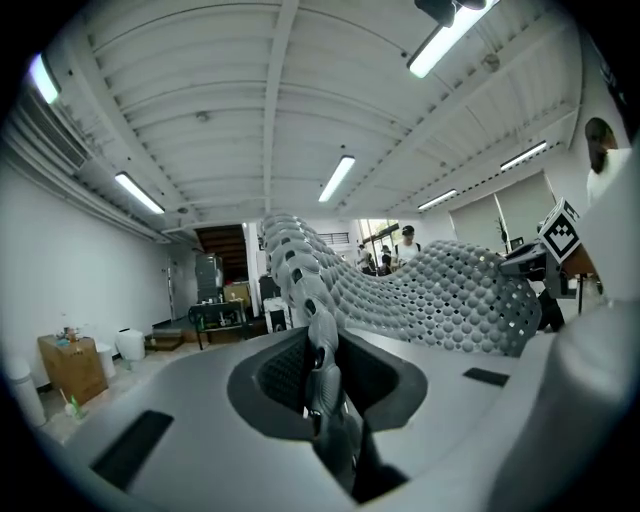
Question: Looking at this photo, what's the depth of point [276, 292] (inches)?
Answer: It's about 127.8 in away.

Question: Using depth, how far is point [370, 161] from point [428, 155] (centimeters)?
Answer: They're about 108.6 cm apart.

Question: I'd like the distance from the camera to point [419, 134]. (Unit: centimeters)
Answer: Around 145.5 cm.

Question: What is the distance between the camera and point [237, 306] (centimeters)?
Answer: The camera is 253.4 cm from point [237, 306].

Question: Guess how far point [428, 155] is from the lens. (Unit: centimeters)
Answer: It's 201.9 cm away.

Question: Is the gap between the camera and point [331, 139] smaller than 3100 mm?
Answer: Yes.

